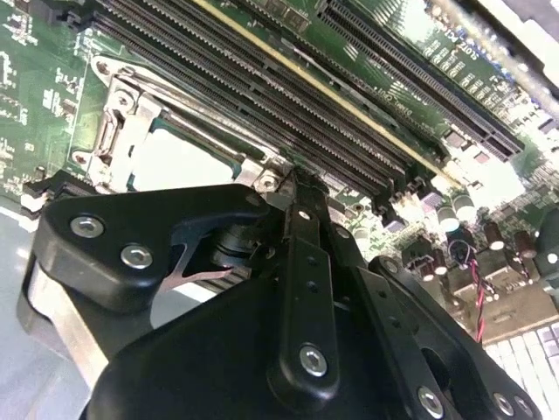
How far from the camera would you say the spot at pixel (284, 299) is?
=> Depth: 7.5 cm.
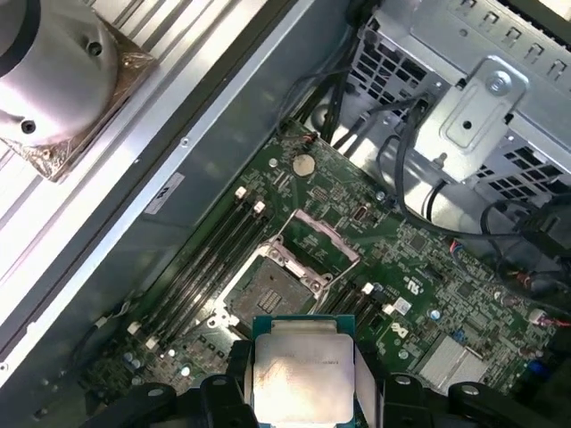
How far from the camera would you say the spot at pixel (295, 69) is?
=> Depth: 25.9 cm.
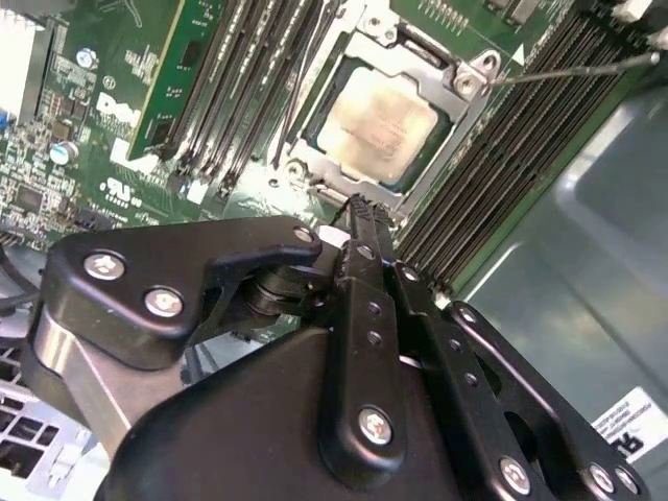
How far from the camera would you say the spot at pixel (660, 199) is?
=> Depth: 15.2 cm.
